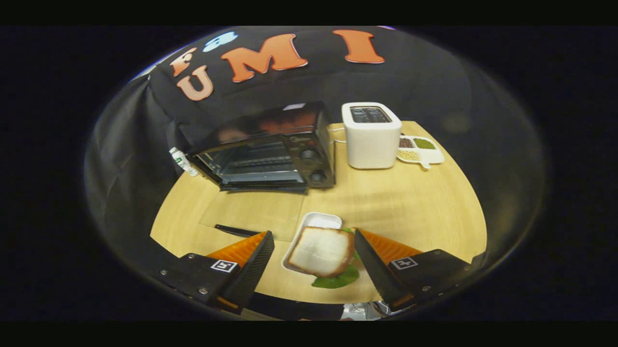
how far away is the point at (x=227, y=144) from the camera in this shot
25.3 centimeters

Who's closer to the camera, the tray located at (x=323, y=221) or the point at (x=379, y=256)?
The point at (x=379, y=256)

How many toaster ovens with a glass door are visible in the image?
One toaster oven

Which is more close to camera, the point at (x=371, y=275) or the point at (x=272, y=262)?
The point at (x=371, y=275)

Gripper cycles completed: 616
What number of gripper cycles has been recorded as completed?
616 cycles

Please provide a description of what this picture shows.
Two orange and black gripper fingers are positioned on either side of a toasted sandwich with green leaves on a wooden table, with a black toaster oven and a white toaster behind it and colored letters on a dark backdrop.

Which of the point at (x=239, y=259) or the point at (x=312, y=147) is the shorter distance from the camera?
The point at (x=239, y=259)

